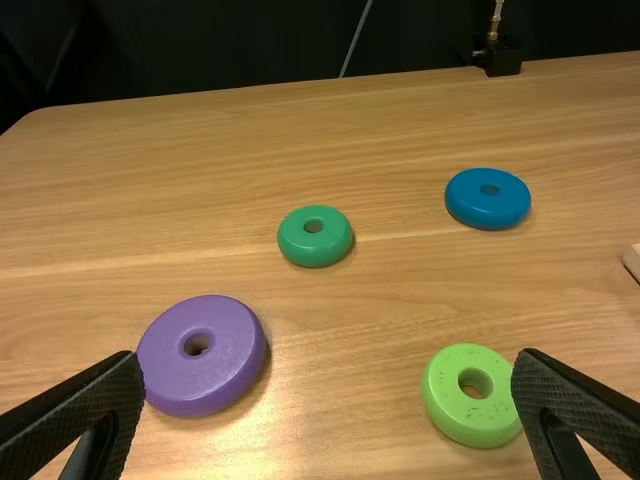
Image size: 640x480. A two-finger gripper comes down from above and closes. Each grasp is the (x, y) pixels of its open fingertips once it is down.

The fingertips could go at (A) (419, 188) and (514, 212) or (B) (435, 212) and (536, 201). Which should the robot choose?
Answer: B

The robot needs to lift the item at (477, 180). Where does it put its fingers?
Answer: [[432, 194], [542, 215]]

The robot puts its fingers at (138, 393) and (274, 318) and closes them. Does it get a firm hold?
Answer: Yes

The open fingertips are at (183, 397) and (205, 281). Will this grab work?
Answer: No

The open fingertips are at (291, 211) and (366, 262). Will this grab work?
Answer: Yes

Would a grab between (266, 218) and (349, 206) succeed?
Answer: No

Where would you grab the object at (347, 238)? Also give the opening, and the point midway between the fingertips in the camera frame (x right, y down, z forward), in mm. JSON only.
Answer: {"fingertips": [[264, 247], [365, 235]], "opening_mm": 80, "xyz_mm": [-6, 3, 308]}

